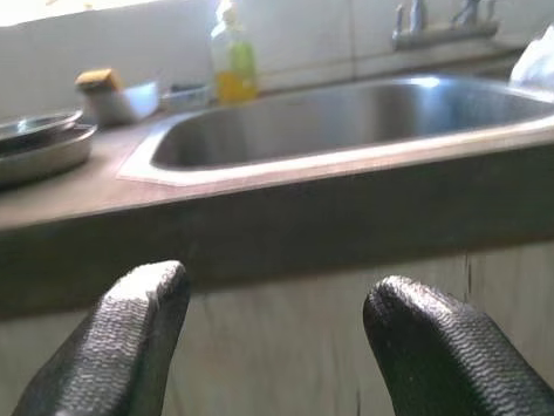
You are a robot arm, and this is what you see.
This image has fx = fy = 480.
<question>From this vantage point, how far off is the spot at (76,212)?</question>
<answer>14.4 in</answer>
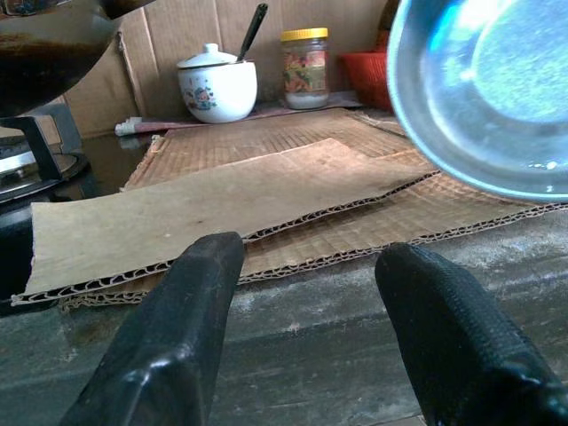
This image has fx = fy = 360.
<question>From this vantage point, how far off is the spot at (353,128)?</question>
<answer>17.0 in</answer>
